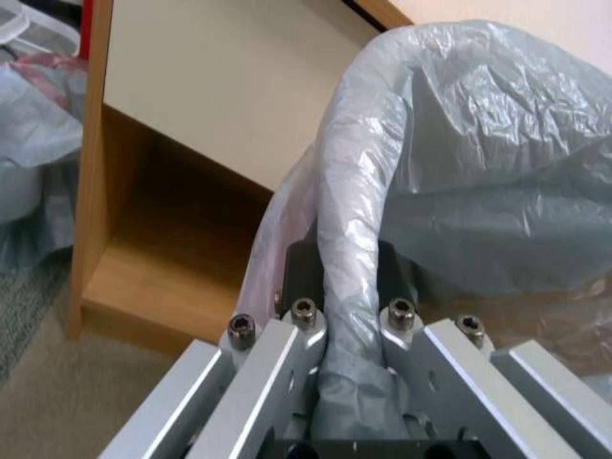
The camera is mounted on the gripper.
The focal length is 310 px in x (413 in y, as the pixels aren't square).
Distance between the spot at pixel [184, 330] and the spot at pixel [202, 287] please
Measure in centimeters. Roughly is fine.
approx 6cm
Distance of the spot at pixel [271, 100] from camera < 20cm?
No.
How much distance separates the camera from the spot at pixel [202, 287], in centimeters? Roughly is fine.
The spot at pixel [202, 287] sits about 47cm away.
